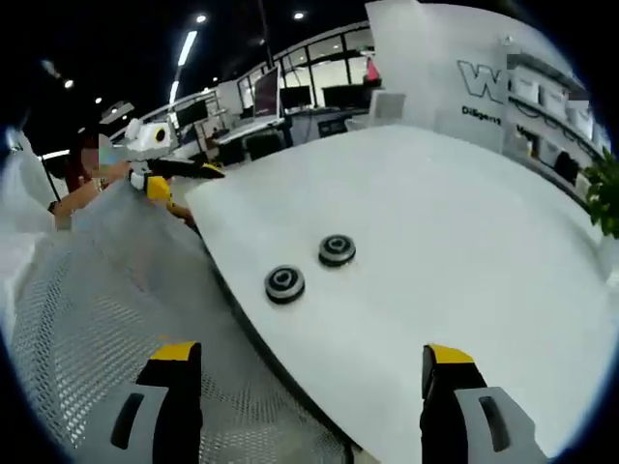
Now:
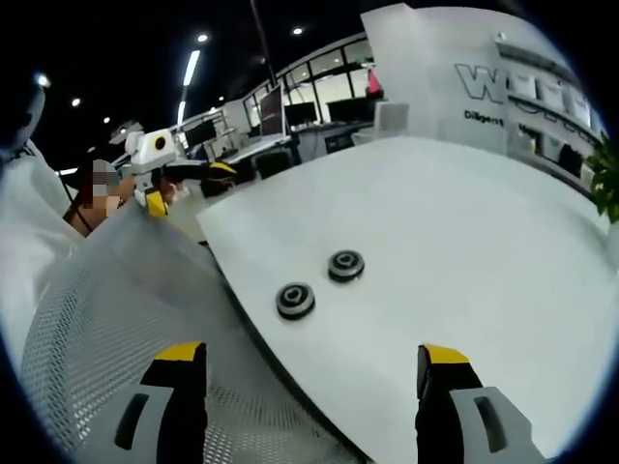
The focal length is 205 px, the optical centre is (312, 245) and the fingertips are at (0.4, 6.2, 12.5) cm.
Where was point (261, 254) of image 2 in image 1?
[250, 235]
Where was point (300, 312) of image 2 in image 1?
[289, 296]
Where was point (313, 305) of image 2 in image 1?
[303, 289]
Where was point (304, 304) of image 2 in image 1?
[293, 288]
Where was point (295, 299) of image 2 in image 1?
[285, 282]
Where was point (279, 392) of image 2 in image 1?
[266, 379]
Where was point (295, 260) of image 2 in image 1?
[285, 242]
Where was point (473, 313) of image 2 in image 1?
[469, 308]
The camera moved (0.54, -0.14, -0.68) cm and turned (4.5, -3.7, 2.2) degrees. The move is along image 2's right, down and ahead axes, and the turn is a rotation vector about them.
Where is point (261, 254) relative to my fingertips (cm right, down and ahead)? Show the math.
Same point in image 1: (250, 235)
Lens distortion: small
Without the rotation = (250, 235) rotated by (-4.5, 3.7, -2.2) degrees = (264, 253)
Disparity in x = 264 - 261 = 3 px, too small to triangulate
Estimated depth ≈ 31.9 cm
Right of the camera = (x - centre x) · depth / focal length = (261 - 312) · 31.9 / 205 = -7.9 cm
Down from the camera = (y - centre y) · depth / focal length = (254 - 245) · 31.9 / 205 = 1.4 cm
From the fingertips = (right, down, depth) - fingertips = (-7.9, 1.4, 31.9) - (0.4, 6.2, 12.5) = (-8.3, -4.8, 19.4) cm
If I closed now, would that point be between the fingertips? no
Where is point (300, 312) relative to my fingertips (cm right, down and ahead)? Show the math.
Same point in image 1: (289, 296)
Lens distortion: small
Without the rotation = (289, 296) rotated by (-4.5, 3.7, -2.2) degrees = (304, 314)
Disparity in x = 304 - 300 = 4 px, too small to triangulate
Estimated depth ≈ 19.9 cm
Right of the camera ≈ -1.2 cm
Down from the camera ≈ 6.8 cm
From the fingertips = (right, down, depth) - fingertips = (-1.2, 6.8, 19.9) - (0.4, 6.2, 12.5) = (-1.6, 0.6, 7.4) cm
If I closed now, would that point be between the fingertips? no
